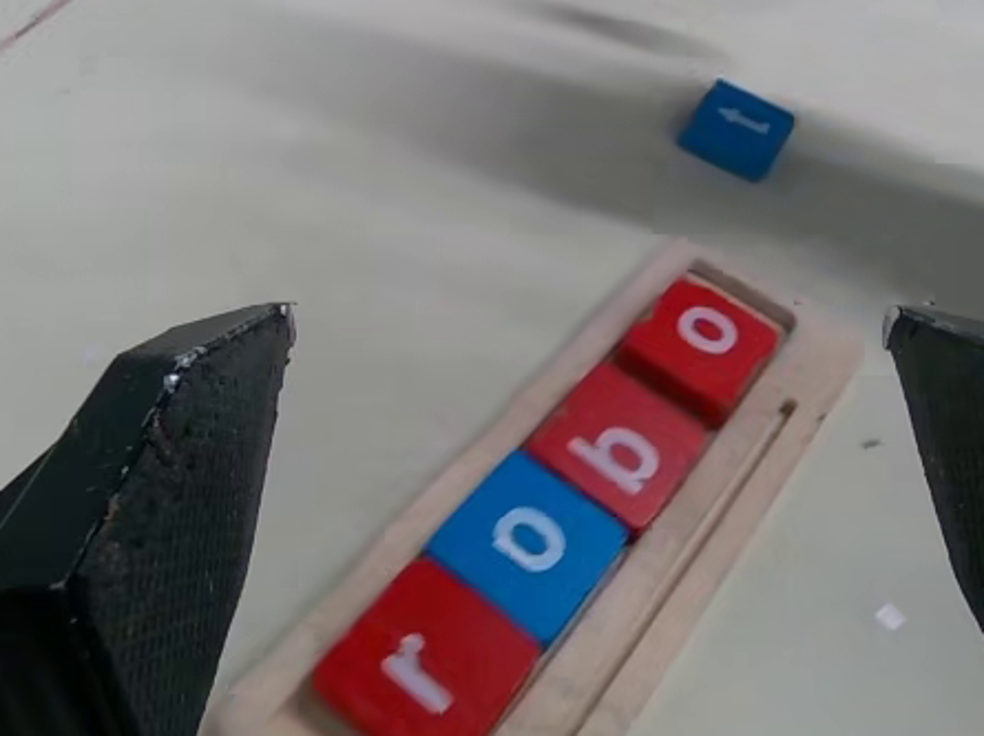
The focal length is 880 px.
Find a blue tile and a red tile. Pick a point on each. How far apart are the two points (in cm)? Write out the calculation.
Blue tile: at (527, 540), depth: about 17.5 cm
Red tile: at (430, 668), depth: about 15.6 cm
Difference across the image: about 2.5 cm
Depth difference = 17.5 - 15.6 = 1.9 cm
Distance = sqrt(difference across the image^2 + depth difference^2) = sqrt(2.5^2 + 1.9^2) = 3.1 cm
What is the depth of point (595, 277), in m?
0.23
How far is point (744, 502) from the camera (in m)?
0.19
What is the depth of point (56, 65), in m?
0.26
